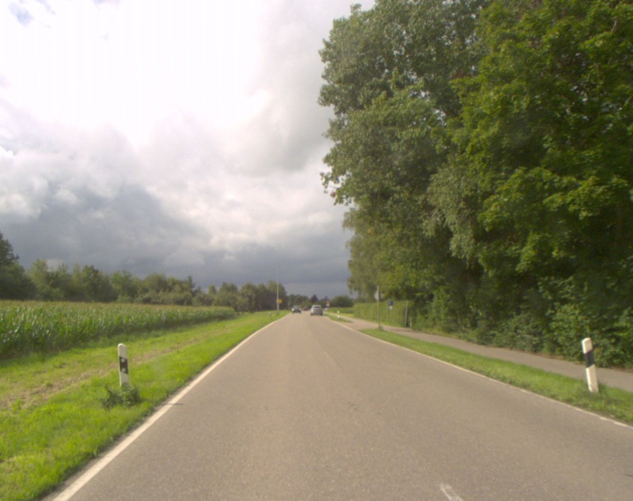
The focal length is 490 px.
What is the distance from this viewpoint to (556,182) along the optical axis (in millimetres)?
13419

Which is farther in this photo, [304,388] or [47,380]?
[47,380]

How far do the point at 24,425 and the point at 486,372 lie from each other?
9919 millimetres

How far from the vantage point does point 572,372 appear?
48.3ft

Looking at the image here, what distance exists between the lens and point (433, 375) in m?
11.8

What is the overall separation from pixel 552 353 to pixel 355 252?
56.2 m

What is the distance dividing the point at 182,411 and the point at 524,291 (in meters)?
17.7

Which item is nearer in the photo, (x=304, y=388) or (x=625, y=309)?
(x=304, y=388)

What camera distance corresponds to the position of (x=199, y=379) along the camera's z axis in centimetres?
1065

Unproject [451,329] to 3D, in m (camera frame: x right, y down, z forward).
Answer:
(8.42, 5.14, 31.70)

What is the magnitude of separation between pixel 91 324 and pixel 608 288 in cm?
1962

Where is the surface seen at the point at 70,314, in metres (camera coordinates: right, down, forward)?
(-11.92, 3.07, 22.32)

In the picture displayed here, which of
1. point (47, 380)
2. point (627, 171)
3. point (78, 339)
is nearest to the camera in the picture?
point (47, 380)

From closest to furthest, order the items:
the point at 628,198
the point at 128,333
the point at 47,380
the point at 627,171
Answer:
1. the point at 47,380
2. the point at 627,171
3. the point at 628,198
4. the point at 128,333

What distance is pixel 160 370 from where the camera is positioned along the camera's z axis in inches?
513

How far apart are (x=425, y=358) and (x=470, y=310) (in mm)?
13861

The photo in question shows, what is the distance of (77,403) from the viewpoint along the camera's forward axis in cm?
827

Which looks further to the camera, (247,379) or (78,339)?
(78,339)

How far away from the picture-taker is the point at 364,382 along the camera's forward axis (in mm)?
10505

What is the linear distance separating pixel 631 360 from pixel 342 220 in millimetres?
58986

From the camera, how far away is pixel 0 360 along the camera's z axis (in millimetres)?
14484

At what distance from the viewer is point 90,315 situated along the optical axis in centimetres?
2280

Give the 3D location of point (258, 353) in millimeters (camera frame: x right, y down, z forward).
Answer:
(-2060, 3568, 16322)
